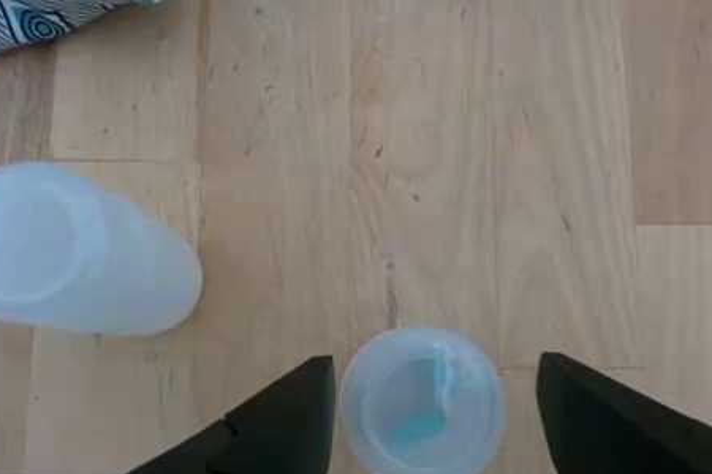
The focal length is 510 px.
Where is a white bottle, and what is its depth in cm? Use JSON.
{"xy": [64, 261], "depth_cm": 9.6}
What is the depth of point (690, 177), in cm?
16.7
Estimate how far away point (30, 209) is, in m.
0.096
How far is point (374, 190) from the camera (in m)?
0.160
